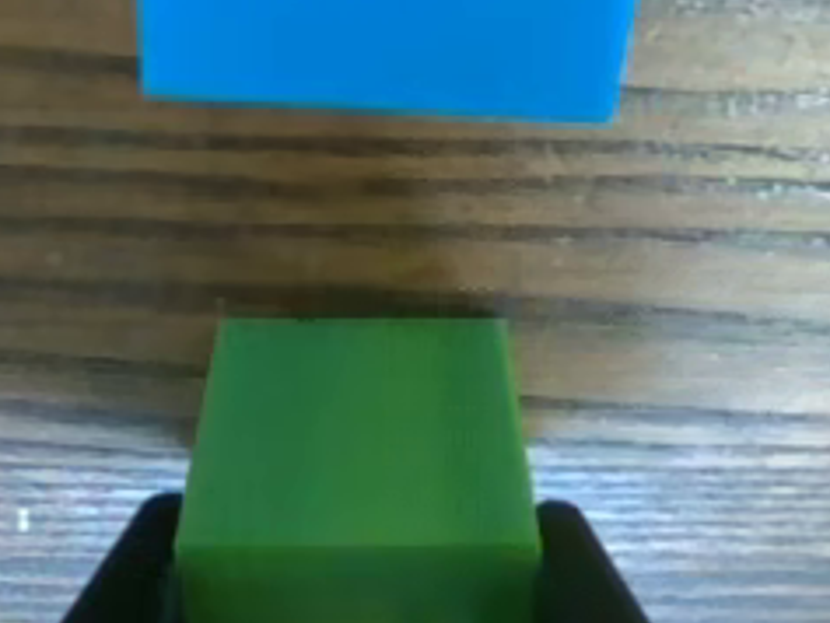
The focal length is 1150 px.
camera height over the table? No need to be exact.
84 millimeters.
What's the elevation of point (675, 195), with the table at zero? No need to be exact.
0 millimeters.
